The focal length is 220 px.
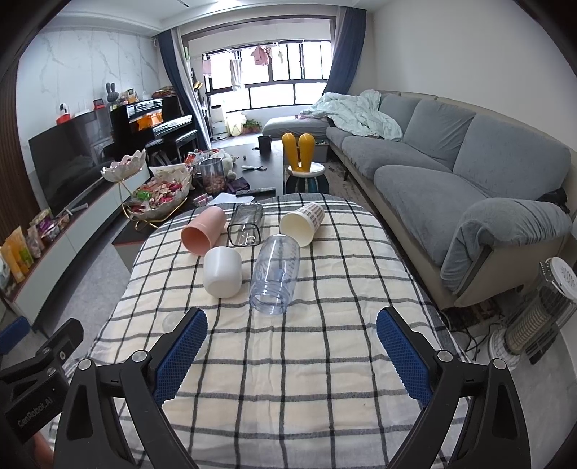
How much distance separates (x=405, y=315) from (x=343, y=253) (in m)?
0.174

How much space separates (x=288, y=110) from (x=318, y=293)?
4.812m

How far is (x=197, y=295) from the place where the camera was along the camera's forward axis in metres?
0.365

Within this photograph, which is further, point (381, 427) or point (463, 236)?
point (463, 236)

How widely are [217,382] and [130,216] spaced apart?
0.754 m

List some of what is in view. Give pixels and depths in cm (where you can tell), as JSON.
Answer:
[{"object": "clear cup", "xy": [276, 272]}, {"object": "grey sofa", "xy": [450, 169], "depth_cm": 116.3}, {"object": "heater", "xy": [537, 317]}, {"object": "white cup", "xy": [221, 271], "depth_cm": 33.5}]

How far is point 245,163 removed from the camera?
120.6 cm

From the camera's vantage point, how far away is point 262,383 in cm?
24.6

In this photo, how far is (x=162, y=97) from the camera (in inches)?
90.22

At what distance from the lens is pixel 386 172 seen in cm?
101.5

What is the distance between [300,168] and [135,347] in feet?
4.590

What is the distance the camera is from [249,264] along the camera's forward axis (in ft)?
1.382

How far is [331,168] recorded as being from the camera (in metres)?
2.167

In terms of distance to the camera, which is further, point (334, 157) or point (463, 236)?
point (334, 157)

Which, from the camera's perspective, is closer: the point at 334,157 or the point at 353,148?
the point at 353,148

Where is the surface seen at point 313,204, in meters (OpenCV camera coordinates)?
(0.048, -0.096, 0.480)

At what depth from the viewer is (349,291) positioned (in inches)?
14.01

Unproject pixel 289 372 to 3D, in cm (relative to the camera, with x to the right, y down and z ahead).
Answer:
(-0.3, 16.1, 25.7)
